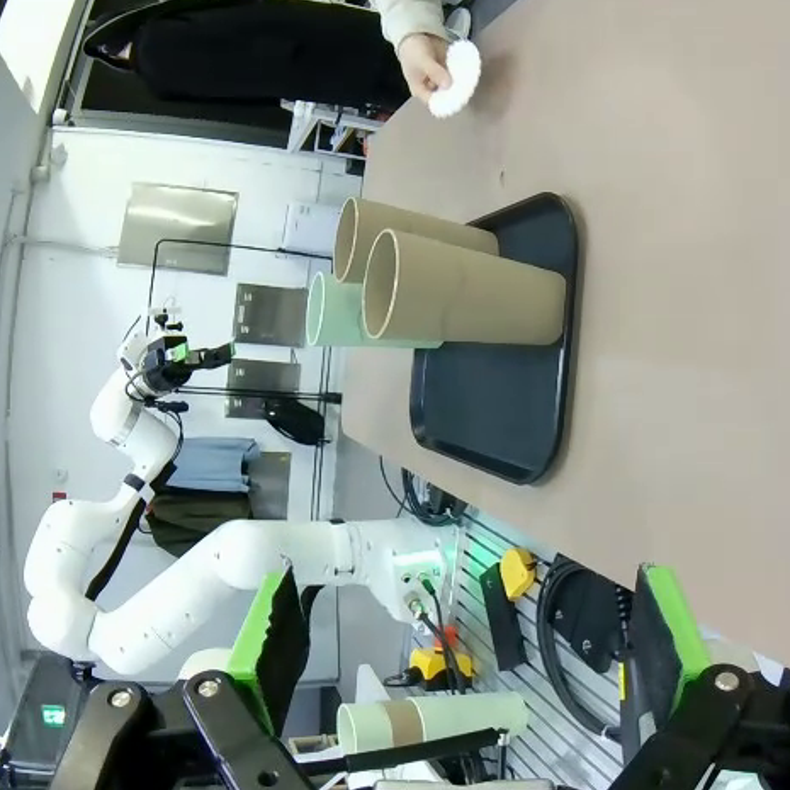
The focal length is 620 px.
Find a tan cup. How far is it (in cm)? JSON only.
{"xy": [430, 289], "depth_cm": 44.5}
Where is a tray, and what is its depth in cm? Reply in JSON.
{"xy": [488, 403], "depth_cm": 63.3}
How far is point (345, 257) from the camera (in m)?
0.62
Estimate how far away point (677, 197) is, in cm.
39.7
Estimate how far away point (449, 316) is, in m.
0.46
